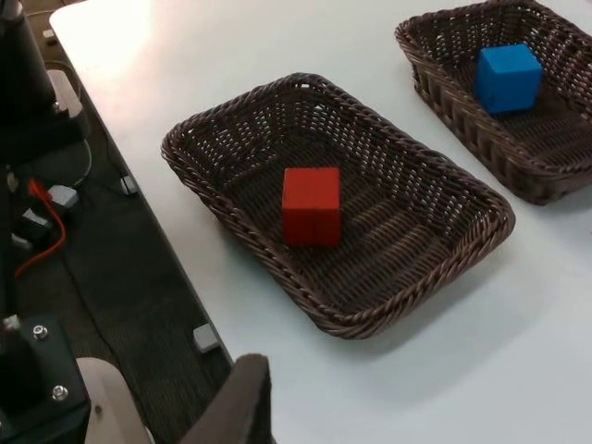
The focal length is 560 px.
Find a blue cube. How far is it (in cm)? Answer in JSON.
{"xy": [509, 77], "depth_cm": 58.4}
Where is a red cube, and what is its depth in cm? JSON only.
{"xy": [313, 205], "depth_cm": 46.6}
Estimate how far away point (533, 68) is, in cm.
58.1
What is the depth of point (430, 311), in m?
0.467
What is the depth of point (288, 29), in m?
0.789
